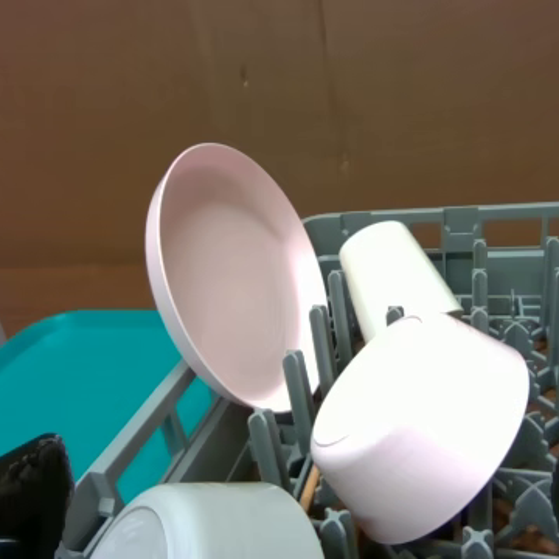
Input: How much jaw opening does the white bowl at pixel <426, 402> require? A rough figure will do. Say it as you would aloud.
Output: ten centimetres
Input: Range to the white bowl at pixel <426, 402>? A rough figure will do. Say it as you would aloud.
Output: twenty-one centimetres
